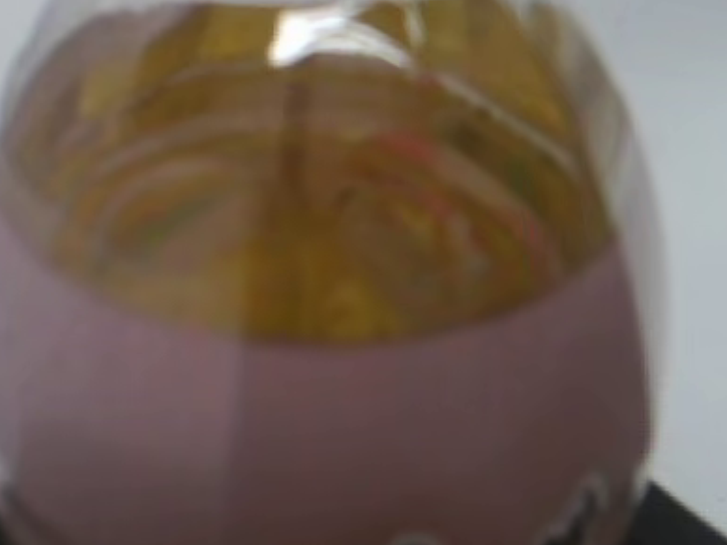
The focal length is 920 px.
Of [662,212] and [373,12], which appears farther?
[373,12]

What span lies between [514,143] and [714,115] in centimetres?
6.2

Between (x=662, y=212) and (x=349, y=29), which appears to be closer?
(x=662, y=212)

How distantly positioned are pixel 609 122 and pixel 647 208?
1.47 inches

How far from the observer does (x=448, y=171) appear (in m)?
0.317

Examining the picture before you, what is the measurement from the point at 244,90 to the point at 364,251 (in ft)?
0.294

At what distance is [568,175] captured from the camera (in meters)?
0.308

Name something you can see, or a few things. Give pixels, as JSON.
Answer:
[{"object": "bottle", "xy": [317, 321]}]

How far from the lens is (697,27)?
32.1 cm

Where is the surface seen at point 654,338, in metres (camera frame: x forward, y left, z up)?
(0.264, -0.079, -0.017)

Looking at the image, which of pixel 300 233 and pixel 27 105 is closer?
pixel 300 233

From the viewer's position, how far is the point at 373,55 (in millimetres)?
350

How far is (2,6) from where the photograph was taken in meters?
0.447

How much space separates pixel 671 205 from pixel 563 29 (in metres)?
0.088

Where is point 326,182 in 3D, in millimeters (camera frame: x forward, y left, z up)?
(317, 12, 31)

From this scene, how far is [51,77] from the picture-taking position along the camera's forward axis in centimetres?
38.7

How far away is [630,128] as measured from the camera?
0.305 m

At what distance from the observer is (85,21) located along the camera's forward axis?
40.1 cm
